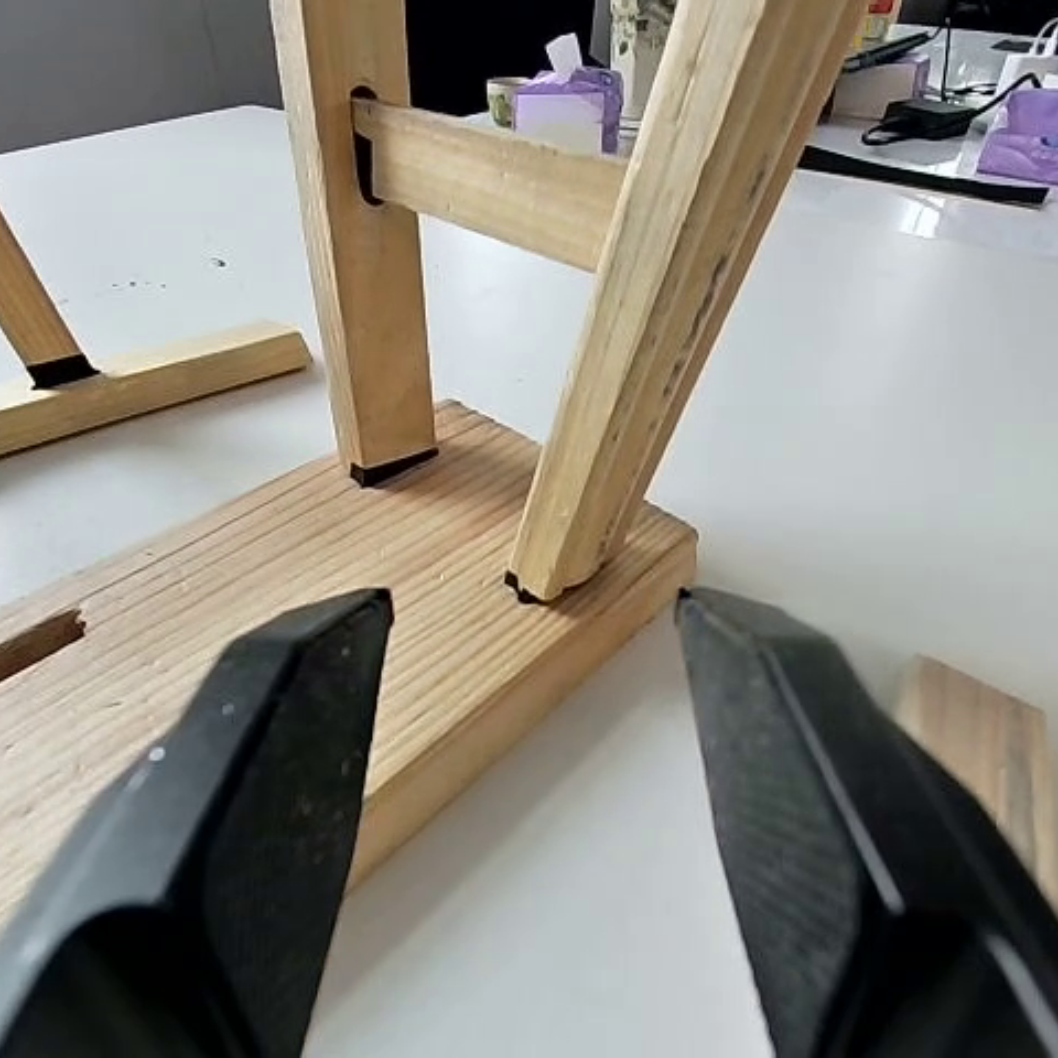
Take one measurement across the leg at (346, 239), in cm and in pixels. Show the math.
Actual size ≈ 3.3 cm
Edges: (308, 242), (418, 234)
Apparent size = √((418 - 308)² + (242 - 234)²) = 110 px
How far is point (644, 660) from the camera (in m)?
0.21
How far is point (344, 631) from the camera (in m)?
0.08
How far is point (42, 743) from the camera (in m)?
0.16
